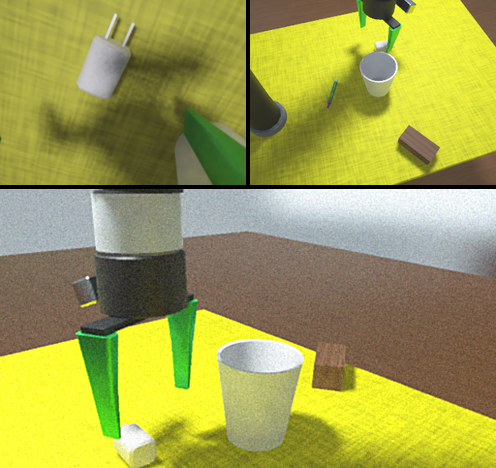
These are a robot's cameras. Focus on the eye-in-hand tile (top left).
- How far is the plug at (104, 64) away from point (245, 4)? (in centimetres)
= 10.9
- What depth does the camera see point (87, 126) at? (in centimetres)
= 17.4
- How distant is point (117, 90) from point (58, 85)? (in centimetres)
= 5.1
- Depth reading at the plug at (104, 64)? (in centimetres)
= 12.3
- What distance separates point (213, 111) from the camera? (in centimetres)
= 16.3
